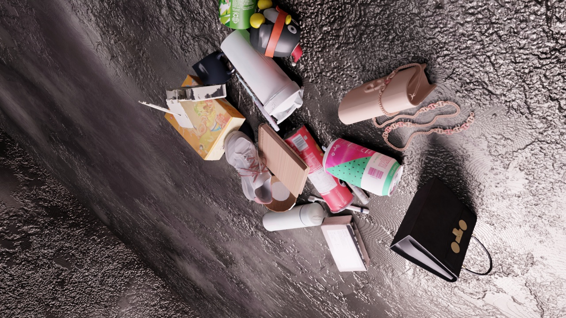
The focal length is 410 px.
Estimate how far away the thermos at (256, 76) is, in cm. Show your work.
Edge pixels: (225, 38), (294, 110)
True size parallel to the image plane ≈ 22.8 cm
Size in pixels = sqrt((294 - 225)^2 + (110 - 38)^2) = 100 px
Depth = focal length * true size / size in pixels = 410 * 22.8 / 100 = 93.5 cm
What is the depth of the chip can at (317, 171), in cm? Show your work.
Edge pixels: (292, 130), (345, 208)
True size parallel to the image plane ≈ 23.9 cm
Size in pixels = sqrt((345 - 292)^2 + (208 - 130)^2) = 94 px
Depth = focal length * true size / size in pixels = 410 * 23.9 / 94 = 104.2 cm
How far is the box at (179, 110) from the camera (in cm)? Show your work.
Edge pixels: (138, 102), (226, 95)
True size parallel to the image plane ≈ 20.6 cm
Size in pixels = sqrt((226 - 138)^2 + (102 - 95)^2) = 88 px
Depth = focal length * true size / size in pixels = 410 * 20.6 / 88 = 96.0 cm
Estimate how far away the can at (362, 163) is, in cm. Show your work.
Edge pixels: (325, 151), (399, 182)
True size parallel to the image plane ≈ 18.2 cm
Size in pixels = sqrt((399 - 325)^2 + (182 - 151)^2) = 80 px
Depth = focal length * true size / size in pixels = 410 * 18.2 / 80 = 93.3 cm
